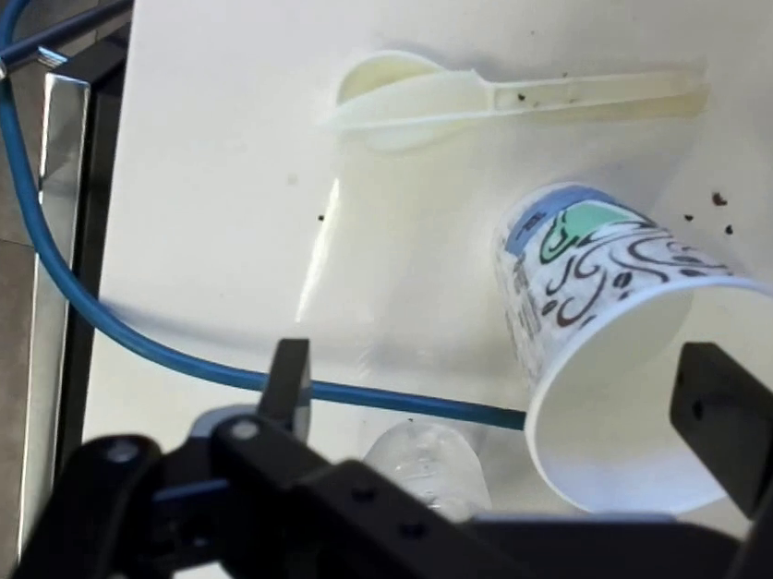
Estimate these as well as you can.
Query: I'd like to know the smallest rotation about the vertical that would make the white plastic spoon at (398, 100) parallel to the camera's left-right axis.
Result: 2 deg
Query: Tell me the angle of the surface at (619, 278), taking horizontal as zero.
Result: 83 deg
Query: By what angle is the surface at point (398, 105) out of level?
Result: 3 deg
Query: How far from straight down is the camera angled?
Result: 30 deg
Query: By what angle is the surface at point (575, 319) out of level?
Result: 81 deg
